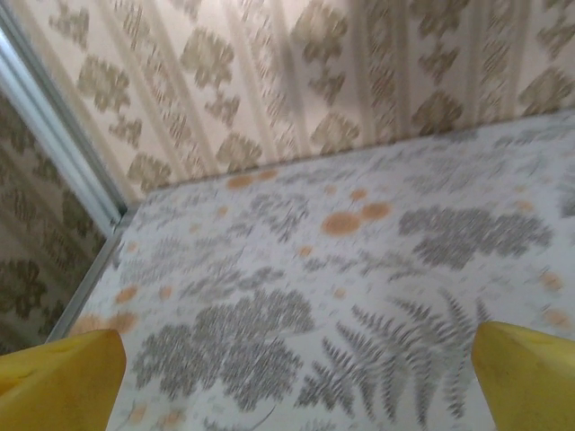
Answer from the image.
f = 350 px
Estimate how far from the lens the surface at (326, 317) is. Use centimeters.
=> 28.9
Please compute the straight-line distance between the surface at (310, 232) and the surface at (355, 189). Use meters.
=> 0.087
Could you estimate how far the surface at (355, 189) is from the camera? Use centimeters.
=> 42.2
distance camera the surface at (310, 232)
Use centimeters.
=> 37.9
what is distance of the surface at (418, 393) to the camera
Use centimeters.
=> 22.7
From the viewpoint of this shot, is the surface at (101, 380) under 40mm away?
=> no
